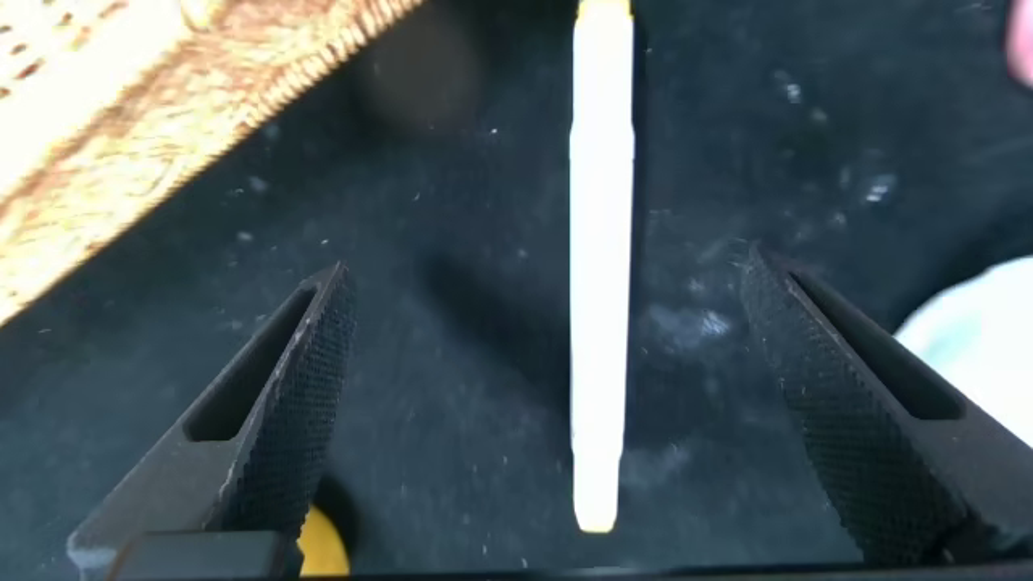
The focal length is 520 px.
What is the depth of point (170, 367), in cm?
17.5
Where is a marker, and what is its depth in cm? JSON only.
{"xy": [604, 33], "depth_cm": 11.9}
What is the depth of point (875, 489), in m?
0.078
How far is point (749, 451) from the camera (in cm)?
16.7
